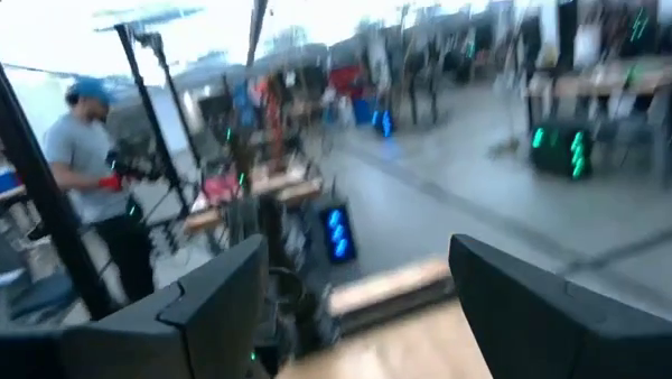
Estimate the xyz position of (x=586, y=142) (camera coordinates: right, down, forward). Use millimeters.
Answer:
(2228, -414, 3250)

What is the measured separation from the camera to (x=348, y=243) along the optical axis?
2.829m

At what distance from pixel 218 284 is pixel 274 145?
3154 millimetres

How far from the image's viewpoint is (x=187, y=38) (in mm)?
4857

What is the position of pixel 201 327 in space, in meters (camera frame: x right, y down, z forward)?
(-0.024, 0.024, 0.063)

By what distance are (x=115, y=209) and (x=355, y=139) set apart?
172.58 inches

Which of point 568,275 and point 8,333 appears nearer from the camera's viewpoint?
point 8,333

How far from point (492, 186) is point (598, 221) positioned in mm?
1118

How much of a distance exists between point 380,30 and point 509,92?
2162 millimetres

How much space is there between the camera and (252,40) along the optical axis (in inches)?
193.56

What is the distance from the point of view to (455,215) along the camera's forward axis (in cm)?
325.6

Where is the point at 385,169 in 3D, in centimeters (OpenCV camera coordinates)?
(68.1, -27.1, 501.8)

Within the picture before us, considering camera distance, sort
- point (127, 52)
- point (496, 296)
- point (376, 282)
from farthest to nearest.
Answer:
point (127, 52)
point (376, 282)
point (496, 296)

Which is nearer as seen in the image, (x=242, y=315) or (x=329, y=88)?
(x=242, y=315)

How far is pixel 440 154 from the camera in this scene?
5096 mm

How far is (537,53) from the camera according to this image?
12.431ft

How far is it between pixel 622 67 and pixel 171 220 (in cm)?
374.0

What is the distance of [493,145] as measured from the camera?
4.904 m

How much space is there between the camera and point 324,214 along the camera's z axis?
2.735 metres

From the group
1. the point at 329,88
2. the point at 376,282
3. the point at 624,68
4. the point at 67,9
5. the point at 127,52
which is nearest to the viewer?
the point at 376,282

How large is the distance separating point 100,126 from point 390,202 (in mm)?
2683

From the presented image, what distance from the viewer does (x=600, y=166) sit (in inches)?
137.90

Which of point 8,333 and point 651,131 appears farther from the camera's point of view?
point 651,131
